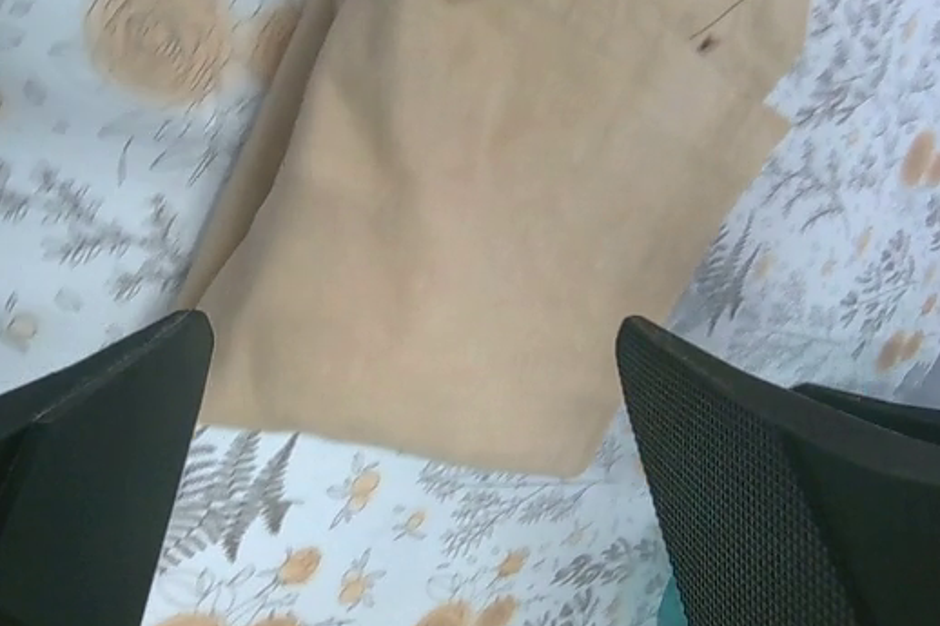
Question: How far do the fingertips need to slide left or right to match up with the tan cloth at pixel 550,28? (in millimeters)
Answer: Right 48 millimeters

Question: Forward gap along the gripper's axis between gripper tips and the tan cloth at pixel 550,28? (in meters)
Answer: 0.132 meters

